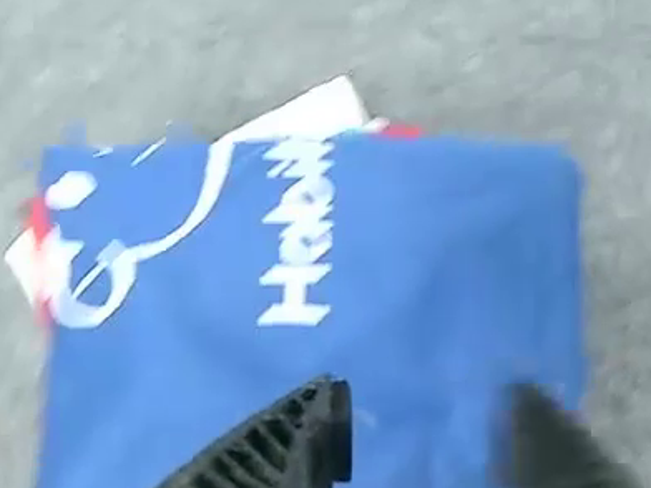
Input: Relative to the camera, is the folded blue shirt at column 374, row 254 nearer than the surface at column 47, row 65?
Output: yes
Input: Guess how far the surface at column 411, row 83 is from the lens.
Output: about 36.9 cm
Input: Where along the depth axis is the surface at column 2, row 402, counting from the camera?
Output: about 33.2 cm
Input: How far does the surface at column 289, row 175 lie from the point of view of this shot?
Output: about 26.2 cm
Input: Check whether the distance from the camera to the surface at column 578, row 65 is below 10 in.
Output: no
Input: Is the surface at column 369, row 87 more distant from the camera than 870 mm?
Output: no
